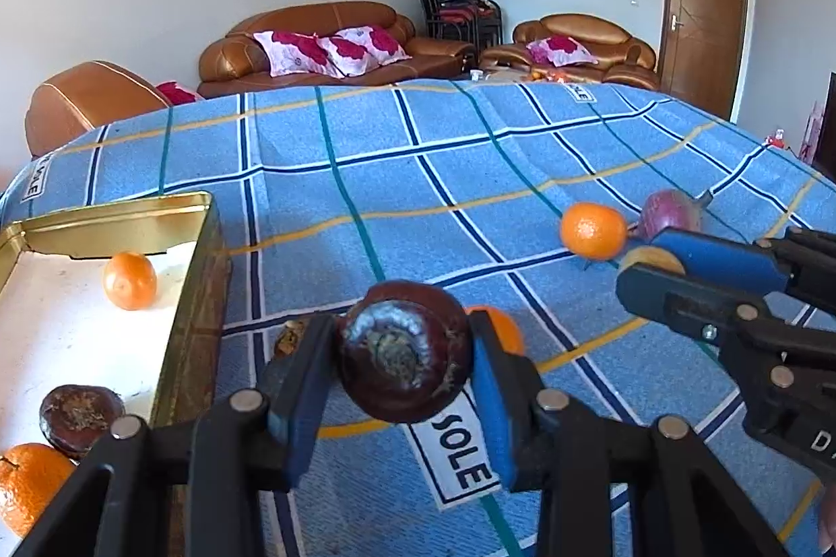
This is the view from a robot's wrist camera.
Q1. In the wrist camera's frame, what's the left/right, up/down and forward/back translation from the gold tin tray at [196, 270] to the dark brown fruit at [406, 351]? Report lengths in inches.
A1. 4.0in to the right; 0.3in down; 3.3in back.

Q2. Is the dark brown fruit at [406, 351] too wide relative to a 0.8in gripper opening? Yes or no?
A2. Yes.

